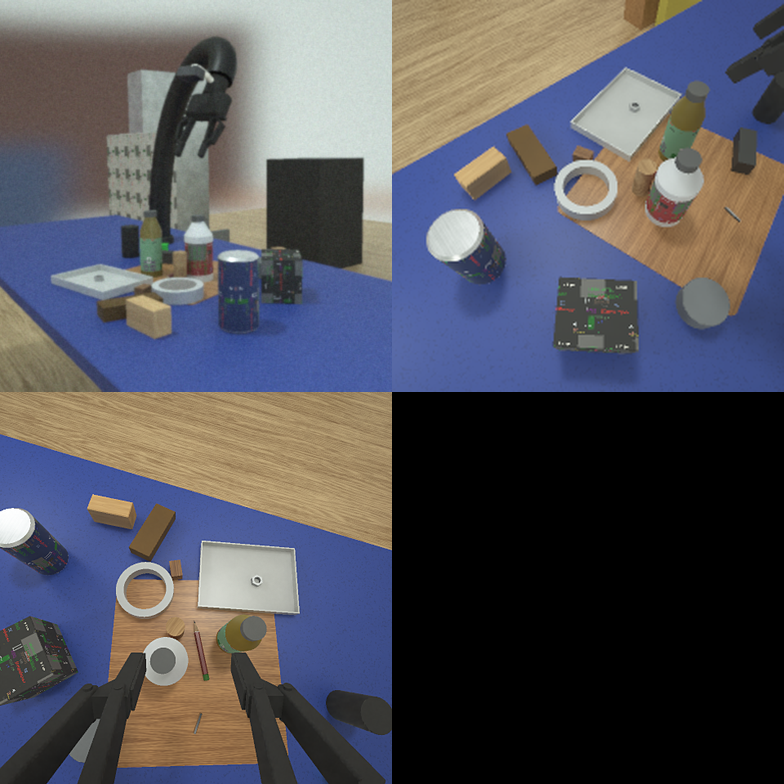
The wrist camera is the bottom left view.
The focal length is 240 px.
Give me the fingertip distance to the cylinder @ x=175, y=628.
21.3 centimetres

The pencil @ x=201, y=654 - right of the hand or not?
Yes

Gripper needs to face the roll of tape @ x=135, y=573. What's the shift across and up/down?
Left: 9.9 centimetres, up: 0.1 centimetres

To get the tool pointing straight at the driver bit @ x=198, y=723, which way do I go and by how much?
Right: 1.3 centimetres, down: 22.5 centimetres

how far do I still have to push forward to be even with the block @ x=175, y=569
30.2 centimetres

